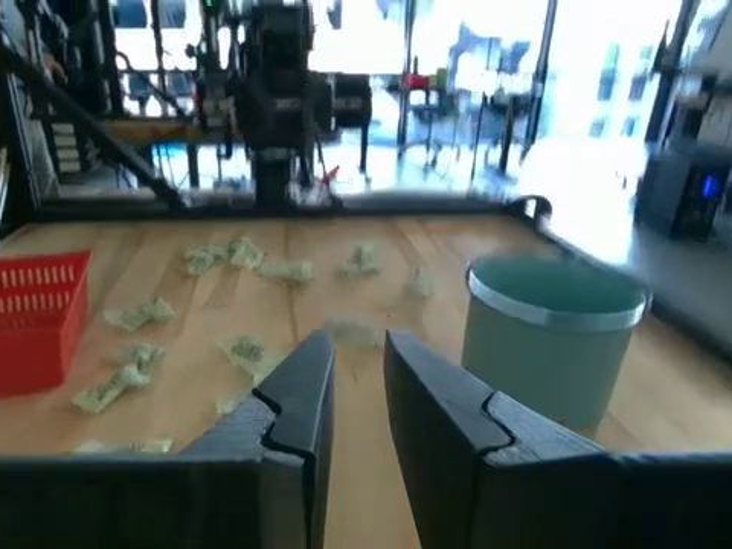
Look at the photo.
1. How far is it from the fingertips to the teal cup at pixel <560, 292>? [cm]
30 cm
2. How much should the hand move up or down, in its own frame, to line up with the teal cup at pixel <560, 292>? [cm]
down by 9 cm
